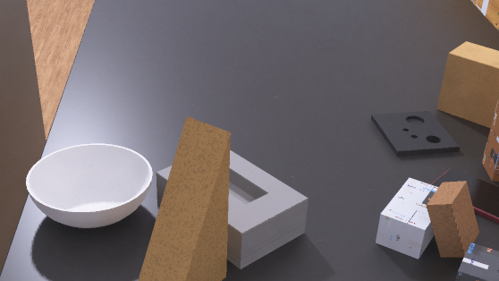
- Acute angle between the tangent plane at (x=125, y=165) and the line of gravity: 28 deg
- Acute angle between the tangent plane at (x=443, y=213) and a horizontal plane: 90 deg
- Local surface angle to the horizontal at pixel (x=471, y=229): 65 deg
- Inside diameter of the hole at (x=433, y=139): 0.022 metres
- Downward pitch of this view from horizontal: 31 deg
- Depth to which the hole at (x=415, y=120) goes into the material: 0.005 metres
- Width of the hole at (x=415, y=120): 0.029 metres
